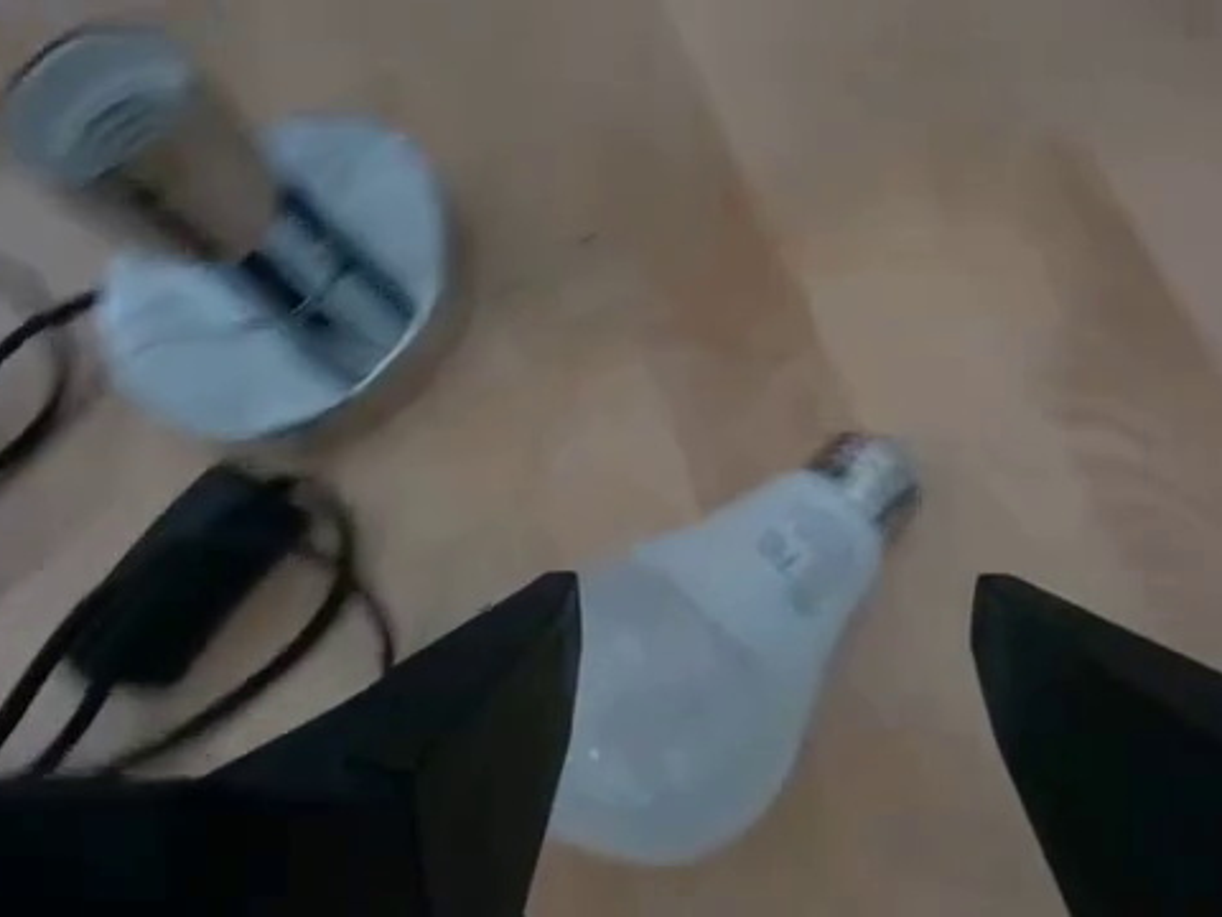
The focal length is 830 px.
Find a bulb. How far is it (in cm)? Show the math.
Pixel: (721, 610)
Endpoints: (602, 854), (774, 479)
Apparent size = √((774 - 602)² + (854 - 479)²) = 413 px
Physical size ≈ 7.7 cm
Distance = focal length · physical size / apparent size = 830 · 7.7 / 413 = 15.5 cm
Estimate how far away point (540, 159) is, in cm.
23.9
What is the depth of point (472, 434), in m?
0.214
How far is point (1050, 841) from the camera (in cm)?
8.8
